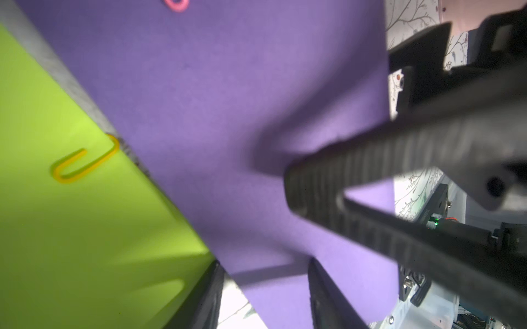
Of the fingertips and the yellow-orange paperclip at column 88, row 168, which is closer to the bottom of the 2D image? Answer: The fingertips
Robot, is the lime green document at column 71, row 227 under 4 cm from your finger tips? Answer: No
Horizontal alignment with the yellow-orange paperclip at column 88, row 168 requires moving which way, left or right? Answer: left
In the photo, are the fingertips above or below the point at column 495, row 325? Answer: Above
